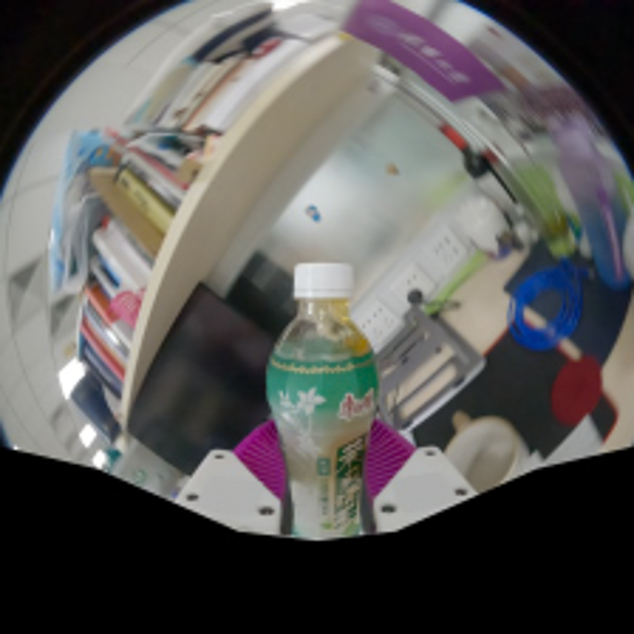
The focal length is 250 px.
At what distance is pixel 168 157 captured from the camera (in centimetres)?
24.6

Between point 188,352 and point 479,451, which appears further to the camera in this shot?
point 188,352

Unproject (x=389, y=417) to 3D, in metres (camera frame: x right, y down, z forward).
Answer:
(0.133, 0.189, 0.423)

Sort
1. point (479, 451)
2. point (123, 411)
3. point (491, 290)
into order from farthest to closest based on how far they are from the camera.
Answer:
point (123, 411), point (491, 290), point (479, 451)

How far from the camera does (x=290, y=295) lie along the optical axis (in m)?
0.59

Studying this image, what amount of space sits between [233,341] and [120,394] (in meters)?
0.47

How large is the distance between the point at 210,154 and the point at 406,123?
42.4 cm

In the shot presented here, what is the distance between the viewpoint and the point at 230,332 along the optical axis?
529 mm

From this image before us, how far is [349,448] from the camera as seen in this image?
105 mm

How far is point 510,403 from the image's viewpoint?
23.4 cm

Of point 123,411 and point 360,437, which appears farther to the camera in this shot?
point 123,411

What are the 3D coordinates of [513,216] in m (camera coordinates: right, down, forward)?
(0.356, -0.181, 0.311)

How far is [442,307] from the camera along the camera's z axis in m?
0.51

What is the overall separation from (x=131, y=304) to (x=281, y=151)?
39.0 centimetres

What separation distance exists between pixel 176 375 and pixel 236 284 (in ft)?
0.89

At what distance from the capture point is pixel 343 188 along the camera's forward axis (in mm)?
476

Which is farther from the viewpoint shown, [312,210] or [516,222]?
[312,210]

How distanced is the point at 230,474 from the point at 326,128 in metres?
0.56

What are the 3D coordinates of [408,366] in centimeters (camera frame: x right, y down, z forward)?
(17.0, 9.4, 43.4)

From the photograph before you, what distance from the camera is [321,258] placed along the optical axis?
54.6 cm

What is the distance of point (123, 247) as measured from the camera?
0.35m

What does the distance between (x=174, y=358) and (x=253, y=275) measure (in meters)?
0.28

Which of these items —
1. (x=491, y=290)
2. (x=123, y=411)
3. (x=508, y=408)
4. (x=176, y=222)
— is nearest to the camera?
(x=508, y=408)
